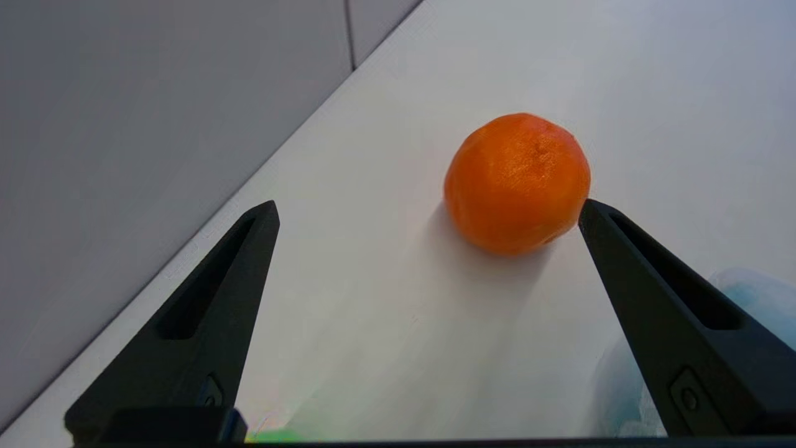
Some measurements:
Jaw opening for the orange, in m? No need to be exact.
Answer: 0.08 m.
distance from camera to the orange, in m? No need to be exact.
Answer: 0.19 m.
